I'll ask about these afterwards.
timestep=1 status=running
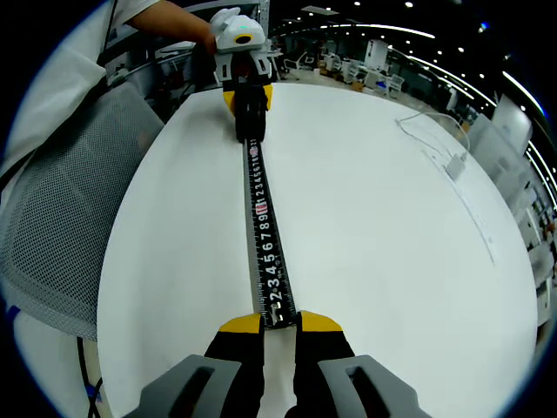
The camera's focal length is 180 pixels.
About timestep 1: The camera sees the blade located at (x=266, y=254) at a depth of 145 millimetres.
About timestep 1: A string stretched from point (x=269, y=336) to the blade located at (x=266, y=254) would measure 65 millimetres.
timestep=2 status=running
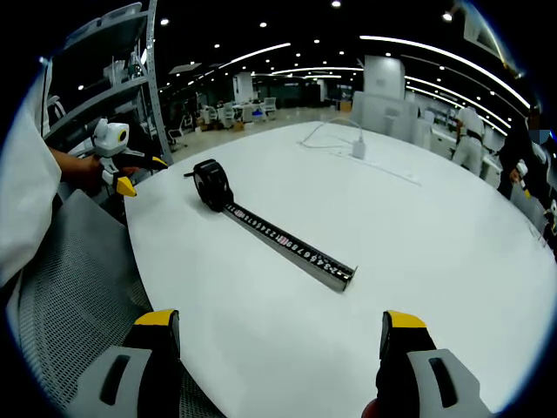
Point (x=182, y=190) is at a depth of 390 millimetres.
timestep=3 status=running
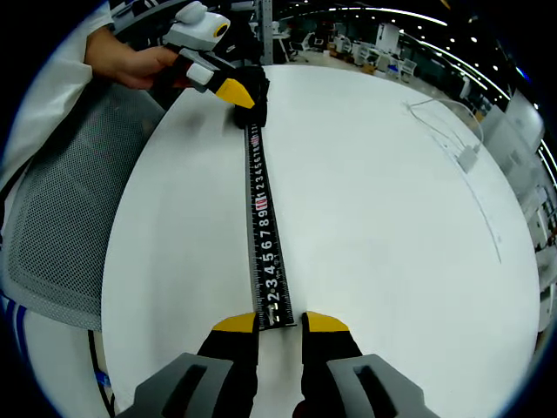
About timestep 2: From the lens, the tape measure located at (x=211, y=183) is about 293 millimetres away.
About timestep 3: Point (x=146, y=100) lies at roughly 253 millimetres from the camera.
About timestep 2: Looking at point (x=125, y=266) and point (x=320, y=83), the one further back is point (x=320, y=83).
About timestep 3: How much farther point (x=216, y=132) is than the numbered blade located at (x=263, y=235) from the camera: 83 millimetres.
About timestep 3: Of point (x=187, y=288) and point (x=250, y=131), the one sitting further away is point (x=250, y=131).
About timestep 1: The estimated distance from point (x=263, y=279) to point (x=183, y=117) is 378 millimetres.
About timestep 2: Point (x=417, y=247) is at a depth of 228 millimetres.
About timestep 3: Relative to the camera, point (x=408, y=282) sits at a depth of 138 millimetres.
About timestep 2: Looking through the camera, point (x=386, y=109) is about 851 millimetres away.
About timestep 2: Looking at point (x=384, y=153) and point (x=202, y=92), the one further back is point (x=202, y=92).
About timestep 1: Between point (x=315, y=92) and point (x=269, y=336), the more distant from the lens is point (x=315, y=92).
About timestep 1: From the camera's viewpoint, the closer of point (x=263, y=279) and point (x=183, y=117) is point (x=263, y=279).
